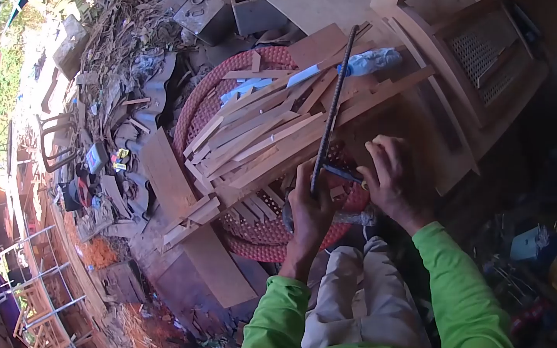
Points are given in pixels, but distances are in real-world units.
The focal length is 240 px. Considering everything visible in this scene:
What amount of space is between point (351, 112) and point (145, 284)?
2.13m

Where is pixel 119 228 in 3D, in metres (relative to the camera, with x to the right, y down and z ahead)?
(-1.413, 0.435, 1.695)

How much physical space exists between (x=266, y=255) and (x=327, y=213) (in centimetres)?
32.2

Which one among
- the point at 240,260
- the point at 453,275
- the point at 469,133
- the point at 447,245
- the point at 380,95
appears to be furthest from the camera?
the point at 240,260

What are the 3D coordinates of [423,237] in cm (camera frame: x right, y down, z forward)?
(23.8, 10.5, 33.0)

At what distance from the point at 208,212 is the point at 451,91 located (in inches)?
27.50

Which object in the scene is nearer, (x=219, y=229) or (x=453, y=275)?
(x=453, y=275)

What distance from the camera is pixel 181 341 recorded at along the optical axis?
1544 millimetres

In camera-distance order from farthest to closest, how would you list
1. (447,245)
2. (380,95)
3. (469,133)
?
(469,133) > (380,95) > (447,245)

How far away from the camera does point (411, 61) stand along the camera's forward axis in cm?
50.3

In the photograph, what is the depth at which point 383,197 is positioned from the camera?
381 millimetres

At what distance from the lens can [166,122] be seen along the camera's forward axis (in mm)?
1285

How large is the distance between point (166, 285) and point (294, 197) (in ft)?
5.15

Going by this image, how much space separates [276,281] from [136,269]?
189.3 cm

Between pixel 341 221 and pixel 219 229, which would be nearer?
pixel 341 221

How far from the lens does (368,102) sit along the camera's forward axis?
0.42m

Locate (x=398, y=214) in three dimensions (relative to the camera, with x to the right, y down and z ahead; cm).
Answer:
(20.6, 6.8, 36.8)

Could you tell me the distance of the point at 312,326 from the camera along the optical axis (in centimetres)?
56.0

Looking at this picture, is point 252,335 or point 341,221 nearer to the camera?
point 252,335

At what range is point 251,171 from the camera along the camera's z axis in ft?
1.63

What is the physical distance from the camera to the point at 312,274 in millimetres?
1202

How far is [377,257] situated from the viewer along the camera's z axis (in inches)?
36.94

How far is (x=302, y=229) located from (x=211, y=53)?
1306 millimetres
